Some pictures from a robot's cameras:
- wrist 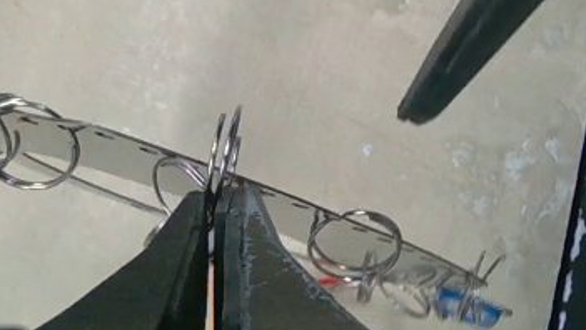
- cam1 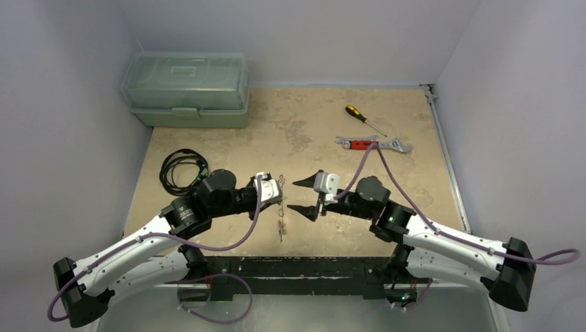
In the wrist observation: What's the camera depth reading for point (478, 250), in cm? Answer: 33.6 cm
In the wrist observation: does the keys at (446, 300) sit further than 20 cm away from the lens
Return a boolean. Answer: true
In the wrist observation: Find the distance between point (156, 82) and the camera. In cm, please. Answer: 36.8 cm
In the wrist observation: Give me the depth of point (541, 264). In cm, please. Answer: 33.2 cm
